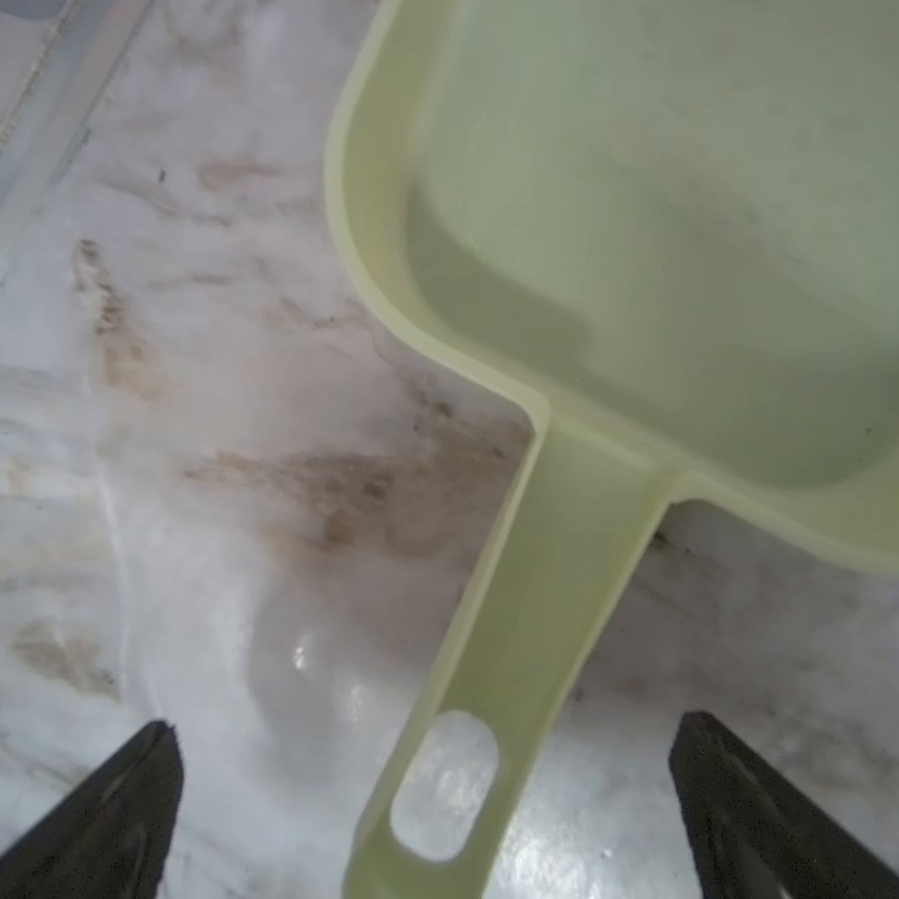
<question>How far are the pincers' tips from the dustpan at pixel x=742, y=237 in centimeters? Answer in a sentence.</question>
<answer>The dustpan at pixel x=742, y=237 is 10.7 cm away.</answer>
